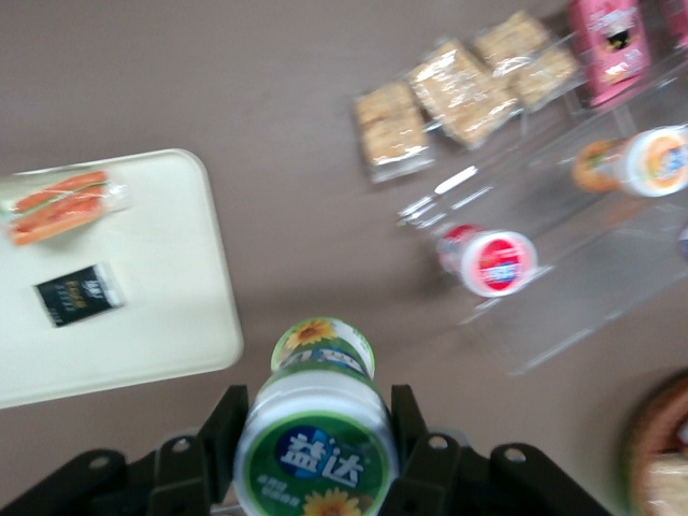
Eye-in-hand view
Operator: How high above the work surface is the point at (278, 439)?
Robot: ~0.375 m.
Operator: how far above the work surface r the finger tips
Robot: ~0.350 m.
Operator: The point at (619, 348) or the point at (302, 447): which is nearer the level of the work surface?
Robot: The point at (619, 348).
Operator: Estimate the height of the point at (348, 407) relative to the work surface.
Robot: ~0.374 m.
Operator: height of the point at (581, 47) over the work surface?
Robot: ~0.039 m.
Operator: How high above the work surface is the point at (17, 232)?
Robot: ~0.098 m.
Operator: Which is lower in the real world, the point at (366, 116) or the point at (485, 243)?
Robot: The point at (366, 116).
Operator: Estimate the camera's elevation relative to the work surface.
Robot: ~0.495 m.
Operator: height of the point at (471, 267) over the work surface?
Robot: ~0.169 m.
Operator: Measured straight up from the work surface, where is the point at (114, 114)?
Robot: ~0.000 m.
